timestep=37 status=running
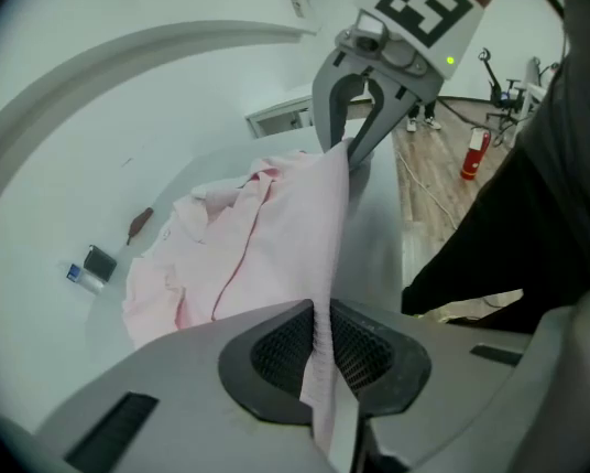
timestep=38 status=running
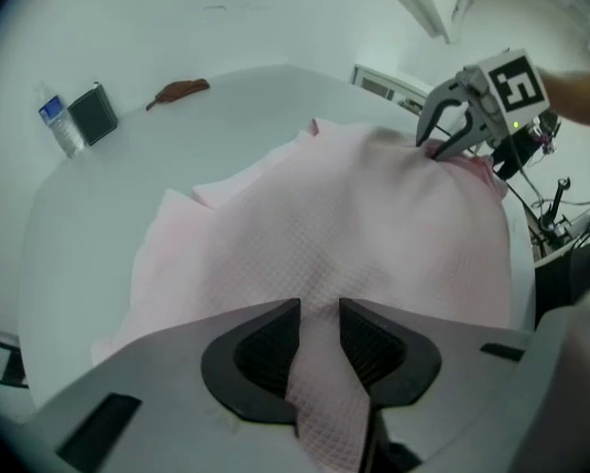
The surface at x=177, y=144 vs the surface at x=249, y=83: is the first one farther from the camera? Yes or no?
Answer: no
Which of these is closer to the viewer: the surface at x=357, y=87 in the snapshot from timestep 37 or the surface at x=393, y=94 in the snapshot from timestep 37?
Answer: That's the surface at x=393, y=94 in the snapshot from timestep 37.
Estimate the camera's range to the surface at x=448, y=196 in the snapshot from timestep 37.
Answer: Roughly 84.1 centimeters.
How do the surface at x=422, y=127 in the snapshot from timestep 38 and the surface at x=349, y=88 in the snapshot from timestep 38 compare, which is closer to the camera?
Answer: The surface at x=422, y=127 in the snapshot from timestep 38, by the look of it.
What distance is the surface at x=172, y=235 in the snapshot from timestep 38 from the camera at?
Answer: The depth is 13.6 centimeters.
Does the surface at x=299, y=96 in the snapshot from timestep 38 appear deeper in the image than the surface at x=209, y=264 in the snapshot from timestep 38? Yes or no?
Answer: yes
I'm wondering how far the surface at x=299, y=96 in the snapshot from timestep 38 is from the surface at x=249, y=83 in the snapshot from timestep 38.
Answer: ~17.1 centimeters
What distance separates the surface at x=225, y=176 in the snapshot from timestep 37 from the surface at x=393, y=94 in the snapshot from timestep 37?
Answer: Close to 49.3 centimeters.
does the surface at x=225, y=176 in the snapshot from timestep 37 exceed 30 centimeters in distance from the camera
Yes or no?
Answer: yes
